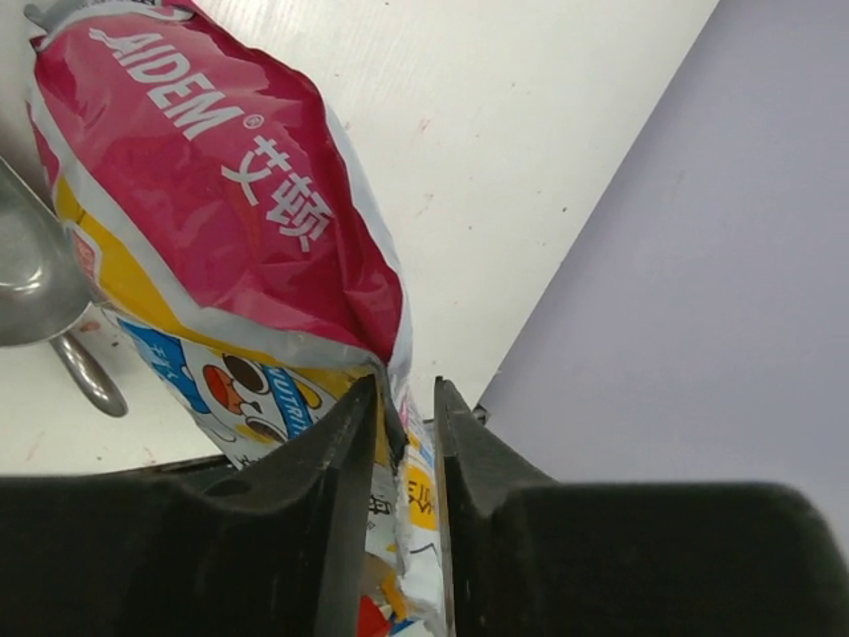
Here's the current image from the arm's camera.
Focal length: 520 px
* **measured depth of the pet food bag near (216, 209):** 177mm
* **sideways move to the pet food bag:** Left: 66mm
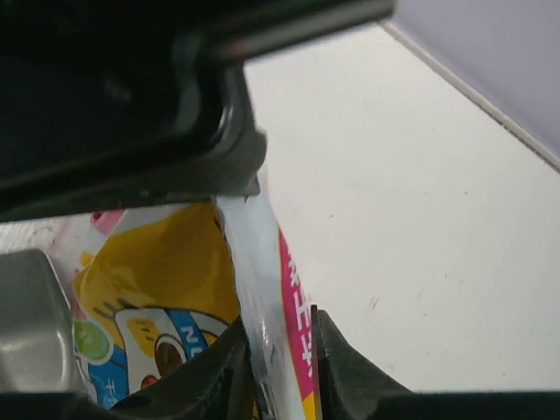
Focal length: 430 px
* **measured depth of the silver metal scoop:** 327mm
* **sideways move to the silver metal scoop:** Left: 212mm
